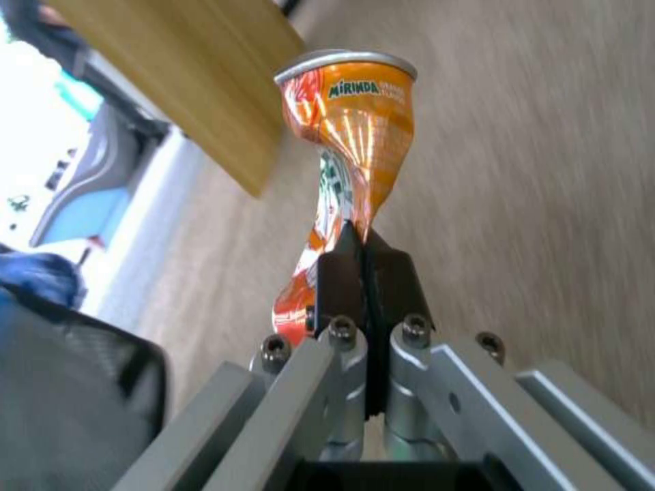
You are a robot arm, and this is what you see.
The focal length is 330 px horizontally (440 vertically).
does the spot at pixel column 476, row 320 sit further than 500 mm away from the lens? No.
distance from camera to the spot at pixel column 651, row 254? 170 mm.
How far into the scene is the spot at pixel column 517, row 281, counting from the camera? 211 mm.
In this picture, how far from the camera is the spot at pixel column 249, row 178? 602 mm.
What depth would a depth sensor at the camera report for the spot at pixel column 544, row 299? 195 mm.
